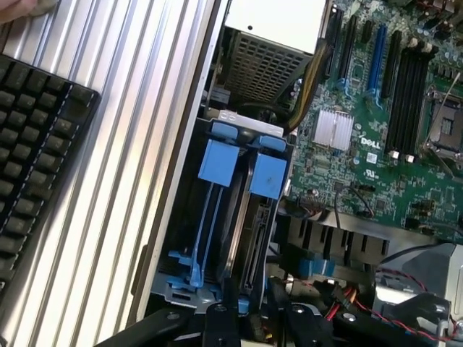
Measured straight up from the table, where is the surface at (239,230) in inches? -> 6.1
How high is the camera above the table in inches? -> 13.4
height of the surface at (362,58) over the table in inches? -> 1.1
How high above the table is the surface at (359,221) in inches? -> 0.9
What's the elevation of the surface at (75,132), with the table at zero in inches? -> 1.0
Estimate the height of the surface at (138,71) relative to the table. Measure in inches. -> 0.0
